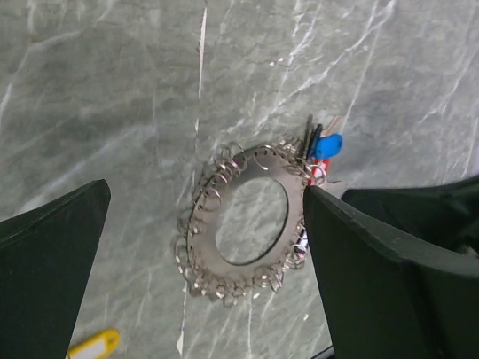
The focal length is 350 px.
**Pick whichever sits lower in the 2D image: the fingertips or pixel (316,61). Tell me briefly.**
The fingertips are lower in the 2D image.

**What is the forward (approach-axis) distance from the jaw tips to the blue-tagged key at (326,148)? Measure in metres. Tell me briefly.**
0.141 meters more.

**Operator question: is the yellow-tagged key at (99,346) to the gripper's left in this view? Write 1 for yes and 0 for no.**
1

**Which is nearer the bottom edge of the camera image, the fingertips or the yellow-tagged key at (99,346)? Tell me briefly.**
The yellow-tagged key at (99,346) is nearer the bottom of the camera image than the fingertips.

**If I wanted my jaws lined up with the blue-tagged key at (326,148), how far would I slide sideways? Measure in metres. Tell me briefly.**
Close to 0.113 meters right.

